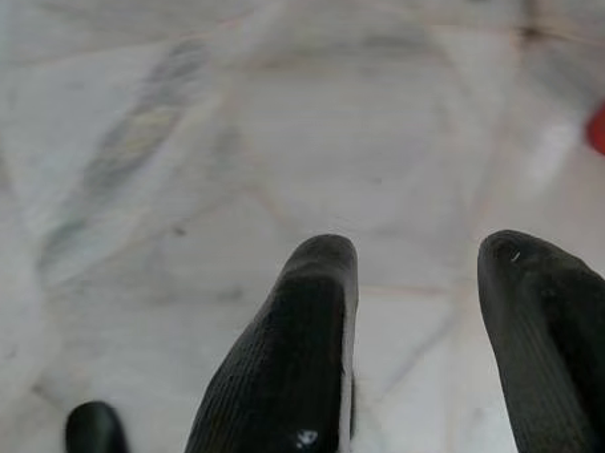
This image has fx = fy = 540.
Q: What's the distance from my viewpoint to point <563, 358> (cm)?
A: 6.2 centimetres.
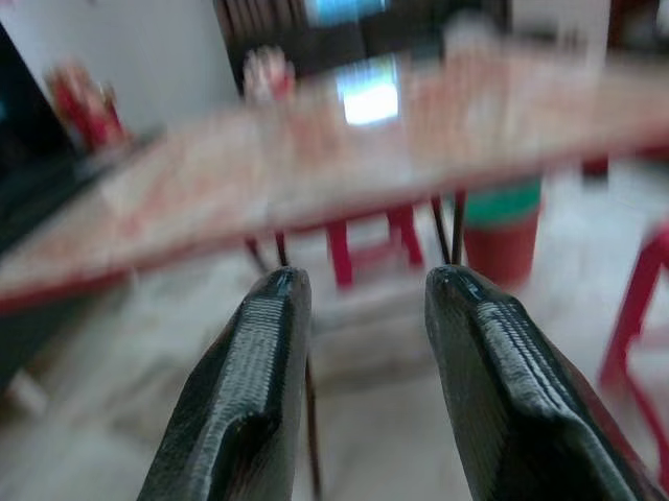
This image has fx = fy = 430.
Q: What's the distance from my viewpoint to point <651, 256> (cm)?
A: 71.1 centimetres.
